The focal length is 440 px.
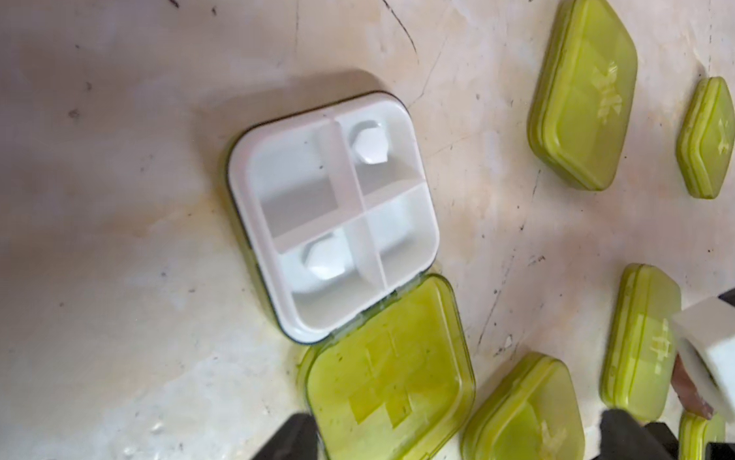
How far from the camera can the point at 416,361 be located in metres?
0.194

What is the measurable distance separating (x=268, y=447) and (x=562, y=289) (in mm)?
214

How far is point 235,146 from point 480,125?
4.63 inches

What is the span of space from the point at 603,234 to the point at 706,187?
15.6cm

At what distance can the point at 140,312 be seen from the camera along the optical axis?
5.54 inches

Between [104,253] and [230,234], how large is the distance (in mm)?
31

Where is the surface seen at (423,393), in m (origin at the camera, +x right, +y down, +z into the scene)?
(0.026, 0.066, 0.197)

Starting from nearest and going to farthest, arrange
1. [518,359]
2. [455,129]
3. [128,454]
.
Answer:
[128,454], [455,129], [518,359]

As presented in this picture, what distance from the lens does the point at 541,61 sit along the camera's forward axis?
8.91 inches

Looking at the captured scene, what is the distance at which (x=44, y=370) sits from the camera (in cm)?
13.2

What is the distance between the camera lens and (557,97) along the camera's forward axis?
210 mm

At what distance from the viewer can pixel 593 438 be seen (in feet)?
0.941

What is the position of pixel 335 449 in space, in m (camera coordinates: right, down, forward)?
(-0.009, 0.075, 0.176)

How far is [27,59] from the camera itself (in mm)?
121

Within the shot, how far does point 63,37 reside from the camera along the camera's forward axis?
12.4 centimetres

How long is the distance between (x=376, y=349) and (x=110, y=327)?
0.287 feet

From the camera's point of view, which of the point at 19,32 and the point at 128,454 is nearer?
the point at 19,32

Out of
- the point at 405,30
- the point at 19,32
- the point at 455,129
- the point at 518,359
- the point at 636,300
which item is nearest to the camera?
the point at 19,32

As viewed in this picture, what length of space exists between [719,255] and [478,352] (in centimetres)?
37.4

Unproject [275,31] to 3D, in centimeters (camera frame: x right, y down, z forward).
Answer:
(-3.0, -6.3, 15.0)

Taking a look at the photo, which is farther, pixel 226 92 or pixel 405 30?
pixel 405 30

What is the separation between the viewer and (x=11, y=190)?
123mm
